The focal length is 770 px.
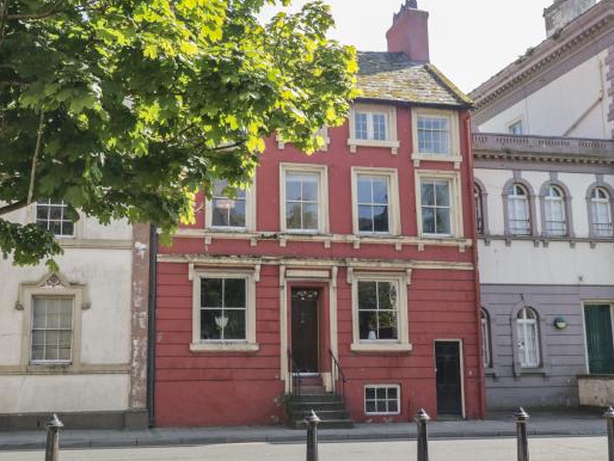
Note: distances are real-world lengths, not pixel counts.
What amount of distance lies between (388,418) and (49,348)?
928cm

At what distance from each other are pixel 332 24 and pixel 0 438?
1220 centimetres

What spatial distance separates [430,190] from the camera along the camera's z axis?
23.2 m

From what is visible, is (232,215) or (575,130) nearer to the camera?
(232,215)

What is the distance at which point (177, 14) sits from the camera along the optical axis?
715 cm

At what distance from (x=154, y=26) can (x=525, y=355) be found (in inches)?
830

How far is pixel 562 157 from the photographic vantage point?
2574cm

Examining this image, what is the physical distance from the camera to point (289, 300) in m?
21.4

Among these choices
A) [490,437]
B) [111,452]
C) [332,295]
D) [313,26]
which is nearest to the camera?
[313,26]

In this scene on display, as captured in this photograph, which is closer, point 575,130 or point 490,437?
point 490,437

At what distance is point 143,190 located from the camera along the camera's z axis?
7.57 meters

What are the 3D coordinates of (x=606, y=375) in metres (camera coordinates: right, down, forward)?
(8.91, 4.32, 23.33)

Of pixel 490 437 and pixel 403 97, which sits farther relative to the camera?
pixel 403 97

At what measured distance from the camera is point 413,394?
21.8m

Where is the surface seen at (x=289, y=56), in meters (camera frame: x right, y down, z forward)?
(-0.20, -2.04, 8.96)

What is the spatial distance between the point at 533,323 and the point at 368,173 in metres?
7.50

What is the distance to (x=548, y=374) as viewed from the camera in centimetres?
2451

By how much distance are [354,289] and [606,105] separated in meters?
12.0

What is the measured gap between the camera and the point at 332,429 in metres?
19.4

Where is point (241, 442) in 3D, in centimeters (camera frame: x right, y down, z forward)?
(-145, 471, 1715)

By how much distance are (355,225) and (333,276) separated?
168 cm

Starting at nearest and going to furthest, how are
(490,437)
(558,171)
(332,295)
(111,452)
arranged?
(111,452)
(490,437)
(332,295)
(558,171)

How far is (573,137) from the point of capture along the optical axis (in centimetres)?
2653
